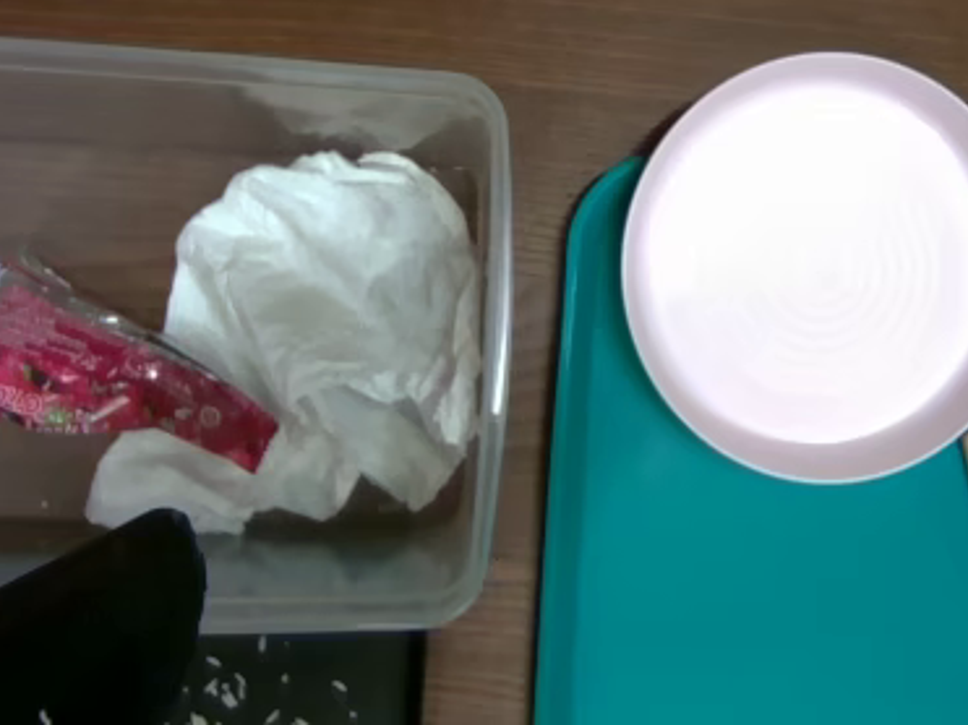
Distance from the jaw tips to the red wrapper at [53, 363] along the approach axis (cm)?
Answer:
The remaining forward travel before the fingers are even with the red wrapper at [53, 363] is 20.4 cm.
Give the along-axis distance from the fingertip plane to the white bowl at [831, 241]. (Unit: cm)
Answer:
The fingertips would come level with the white bowl at [831, 241] after a forward move of 28.4 cm.
Right or left: which way to slide the gripper toward the red wrapper at [53, 363]?
Answer:
In the photo, the red wrapper at [53, 363] is found to the left of the gripper.
